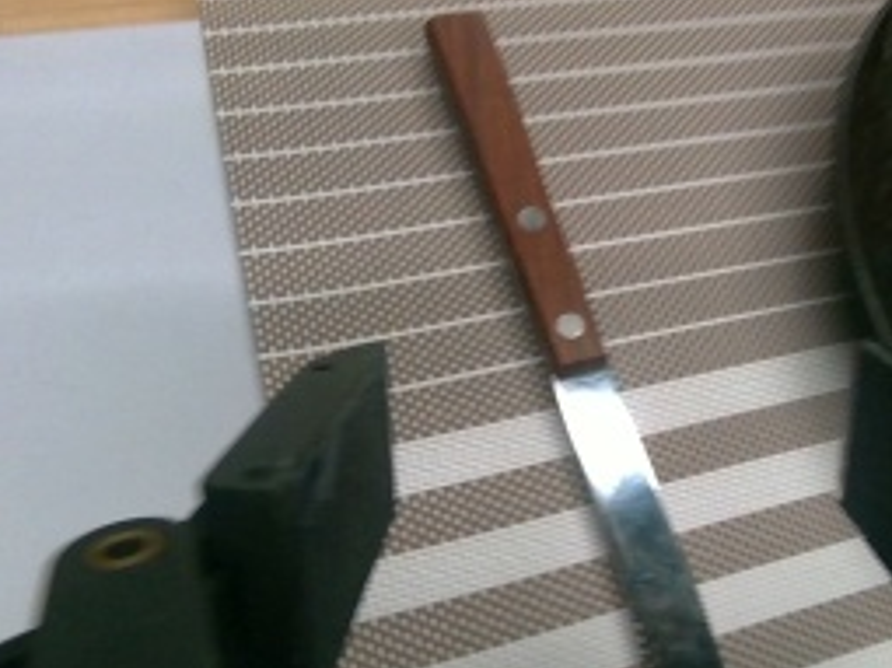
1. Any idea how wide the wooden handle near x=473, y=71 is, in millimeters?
13 mm.
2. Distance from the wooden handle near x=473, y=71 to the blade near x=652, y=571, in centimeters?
12 cm.
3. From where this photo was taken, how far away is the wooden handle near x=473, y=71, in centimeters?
18 cm.
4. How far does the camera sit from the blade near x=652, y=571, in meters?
0.16 m.
